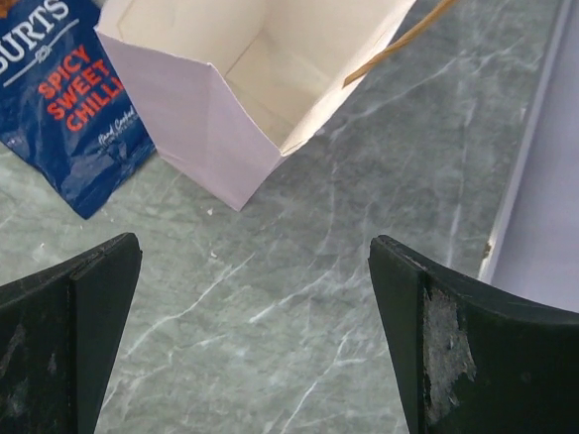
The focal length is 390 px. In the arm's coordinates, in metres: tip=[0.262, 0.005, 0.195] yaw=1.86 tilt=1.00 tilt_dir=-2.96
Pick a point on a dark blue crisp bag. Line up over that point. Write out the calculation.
Dark blue crisp bag: pixel (29, 69)
Going straight down, the gripper lands at: (227, 237)
Error right in the image ≈ -0.158 m
Error up in the image ≈ 0.128 m
Image right, in the arm's axes = (cos(yaw), sin(yaw)) = (cos(1.86), sin(1.86)) = (-0.285, 0.958)
Image up, in the arm's axes = (-sin(yaw), cos(yaw)) = (-0.958, -0.285)
Move = error right × image right + error up × image up = -0.158 × (-0.285, 0.958) + 0.128 × (-0.958, -0.285) = (-0.078, -0.188) m
Goal = tip + move = (0.262, 0.005) + (-0.078, -0.188) = (0.184, -0.183) m
Length of the move = √((-0.078)² + (-0.188)²) = 0.204 m
Lined up to begin with (within 0.02 m)? 0.204 ≥ 0.02, so no
